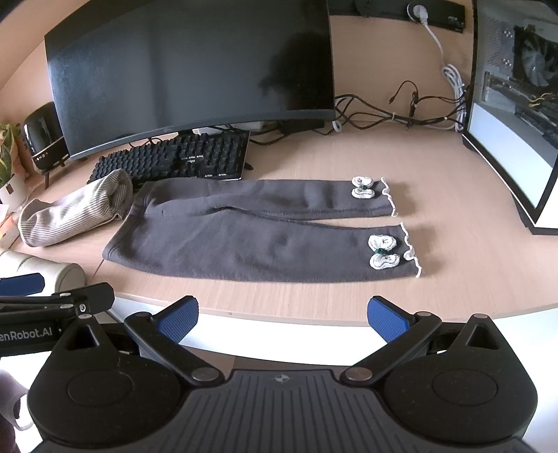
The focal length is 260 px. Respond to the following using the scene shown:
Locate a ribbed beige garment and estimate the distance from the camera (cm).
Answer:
(73, 212), 37.7 cm

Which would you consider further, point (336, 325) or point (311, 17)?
point (311, 17)

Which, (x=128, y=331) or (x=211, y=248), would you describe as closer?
(x=128, y=331)

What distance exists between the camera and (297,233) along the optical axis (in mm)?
342

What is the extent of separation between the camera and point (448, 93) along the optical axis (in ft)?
1.635

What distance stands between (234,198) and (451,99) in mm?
588

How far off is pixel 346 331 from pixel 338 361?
0.248 feet

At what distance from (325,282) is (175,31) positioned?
499 millimetres

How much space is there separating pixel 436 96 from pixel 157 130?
26.27 inches

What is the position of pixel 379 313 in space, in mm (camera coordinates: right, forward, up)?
(46, 113, -36)

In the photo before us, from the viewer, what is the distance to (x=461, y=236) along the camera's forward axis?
31.2cm

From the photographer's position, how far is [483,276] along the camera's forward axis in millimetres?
261

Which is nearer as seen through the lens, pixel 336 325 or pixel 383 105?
pixel 336 325

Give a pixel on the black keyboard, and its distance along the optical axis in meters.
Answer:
(181, 160), 0.489 meters

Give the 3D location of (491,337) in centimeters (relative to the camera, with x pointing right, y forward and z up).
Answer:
(7.2, 6.3, -3.5)

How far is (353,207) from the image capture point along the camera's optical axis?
0.363m

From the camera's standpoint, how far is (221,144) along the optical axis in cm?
48.2

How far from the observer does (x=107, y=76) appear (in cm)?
39.5

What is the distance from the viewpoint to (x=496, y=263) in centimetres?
27.0
